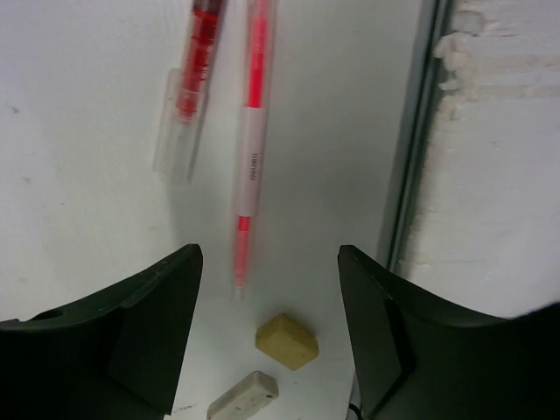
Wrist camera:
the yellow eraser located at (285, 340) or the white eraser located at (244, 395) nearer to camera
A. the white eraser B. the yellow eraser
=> B
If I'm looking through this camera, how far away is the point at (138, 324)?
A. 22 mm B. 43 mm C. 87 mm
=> C
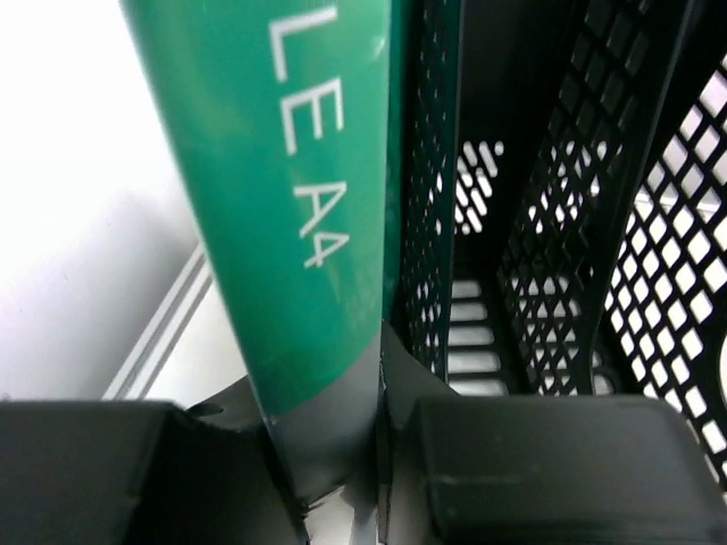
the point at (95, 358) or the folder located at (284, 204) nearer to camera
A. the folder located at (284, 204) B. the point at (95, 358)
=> A
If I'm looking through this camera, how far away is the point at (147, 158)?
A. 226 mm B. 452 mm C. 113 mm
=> B
